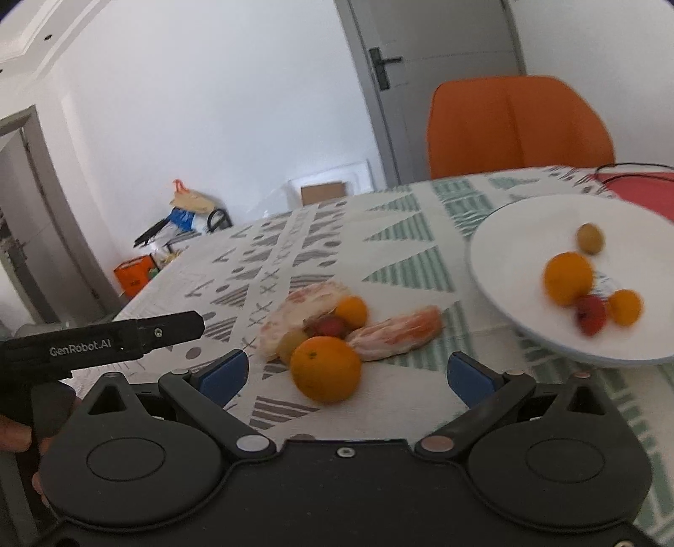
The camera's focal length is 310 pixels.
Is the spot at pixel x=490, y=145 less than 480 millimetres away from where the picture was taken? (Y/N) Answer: N.
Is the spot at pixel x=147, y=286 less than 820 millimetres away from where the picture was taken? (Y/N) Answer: Y.
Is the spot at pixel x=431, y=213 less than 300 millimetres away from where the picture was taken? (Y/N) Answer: N.
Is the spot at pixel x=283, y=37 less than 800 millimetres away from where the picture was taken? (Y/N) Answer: N.
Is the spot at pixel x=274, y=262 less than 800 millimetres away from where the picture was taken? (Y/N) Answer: Y.
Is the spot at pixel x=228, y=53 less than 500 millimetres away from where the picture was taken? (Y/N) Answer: N.
